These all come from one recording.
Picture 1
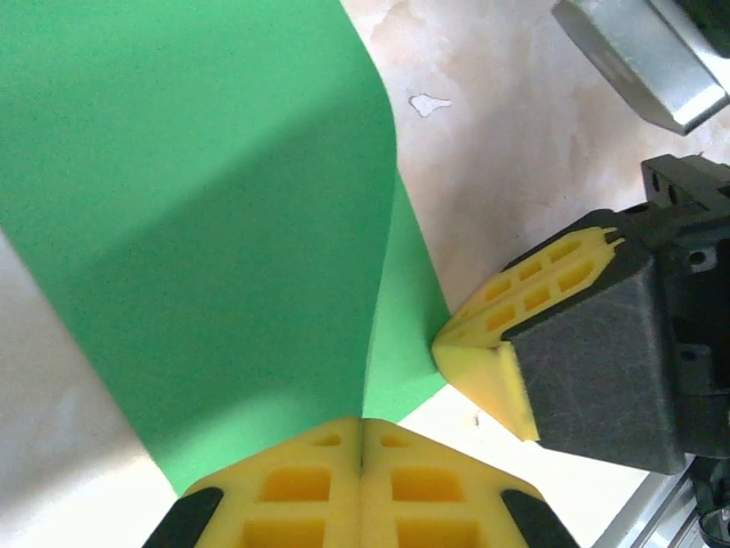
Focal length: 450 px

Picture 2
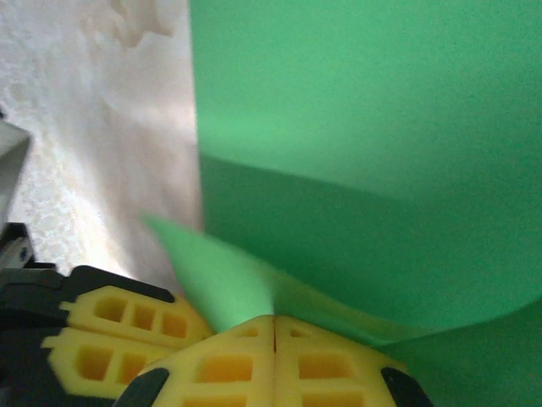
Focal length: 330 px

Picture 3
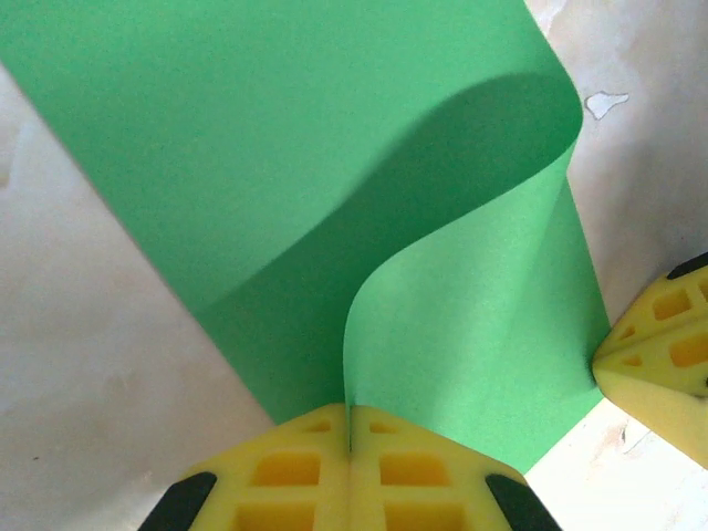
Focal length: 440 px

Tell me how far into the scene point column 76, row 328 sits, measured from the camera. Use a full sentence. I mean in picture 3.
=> Point column 76, row 328 sits 7.8 centimeters from the camera.
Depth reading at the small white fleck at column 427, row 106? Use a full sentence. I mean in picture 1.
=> The z-distance from the camera to the small white fleck at column 427, row 106 is 14.3 centimeters.
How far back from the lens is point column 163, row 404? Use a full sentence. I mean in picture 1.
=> The camera is separated from point column 163, row 404 by 11.1 centimeters.
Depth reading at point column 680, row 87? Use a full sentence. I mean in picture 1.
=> As far as I can tell, point column 680, row 87 is 9.0 centimeters from the camera.
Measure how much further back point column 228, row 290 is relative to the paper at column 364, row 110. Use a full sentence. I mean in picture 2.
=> Along the depth axis, point column 228, row 290 lies beyond the paper at column 364, row 110 by 5.2 centimeters.
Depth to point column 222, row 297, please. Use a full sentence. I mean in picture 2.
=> Point column 222, row 297 sits 12.3 centimeters from the camera.
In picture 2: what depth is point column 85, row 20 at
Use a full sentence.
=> From where the picture was taken, point column 85, row 20 is about 14.8 centimeters away.
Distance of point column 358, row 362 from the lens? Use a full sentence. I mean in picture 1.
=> The distance from the camera to point column 358, row 362 is 13.9 centimeters.
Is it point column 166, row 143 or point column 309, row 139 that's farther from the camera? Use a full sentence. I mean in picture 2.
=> As for point column 166, row 143 and point column 309, row 139, the farther away is point column 166, row 143.
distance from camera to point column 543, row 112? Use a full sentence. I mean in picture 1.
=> The distance from the camera to point column 543, row 112 comes out to 17.0 centimeters.
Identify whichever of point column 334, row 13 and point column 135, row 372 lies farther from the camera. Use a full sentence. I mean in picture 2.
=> Between point column 135, row 372 and point column 334, row 13, the one that lies farther from the camera is point column 135, row 372.
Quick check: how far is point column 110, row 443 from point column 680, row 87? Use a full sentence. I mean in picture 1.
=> A string stretched from point column 110, row 443 to point column 680, row 87 would measure 14.8 centimeters.
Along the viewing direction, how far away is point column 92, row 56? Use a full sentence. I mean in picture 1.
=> The range from the camera to point column 92, row 56 is 9.8 centimeters.
